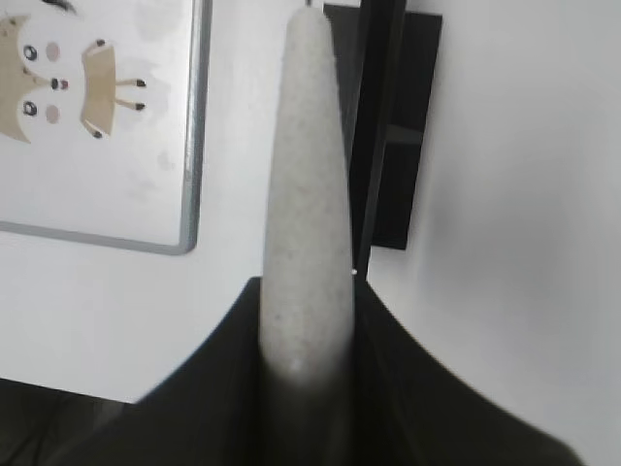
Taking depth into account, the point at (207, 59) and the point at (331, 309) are 11 inches apart.
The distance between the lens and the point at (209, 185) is 14 inches.
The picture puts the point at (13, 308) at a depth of 16 inches.
